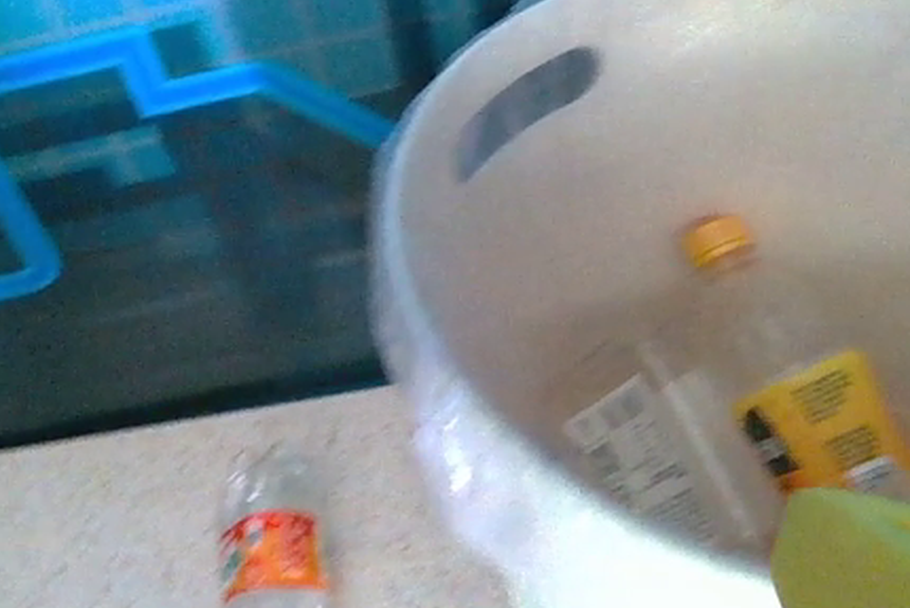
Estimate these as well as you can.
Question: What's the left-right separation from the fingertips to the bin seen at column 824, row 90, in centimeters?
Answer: It's 20.0cm right.

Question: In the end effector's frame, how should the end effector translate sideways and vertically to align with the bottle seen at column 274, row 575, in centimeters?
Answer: Move 4.3cm left and 29.0cm down.

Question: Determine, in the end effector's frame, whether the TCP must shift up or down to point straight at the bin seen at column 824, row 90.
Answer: Move down.

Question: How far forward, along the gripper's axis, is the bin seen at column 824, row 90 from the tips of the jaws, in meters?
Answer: It's 0.273m.

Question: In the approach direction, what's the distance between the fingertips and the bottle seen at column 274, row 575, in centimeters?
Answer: I'd say 24.4cm.

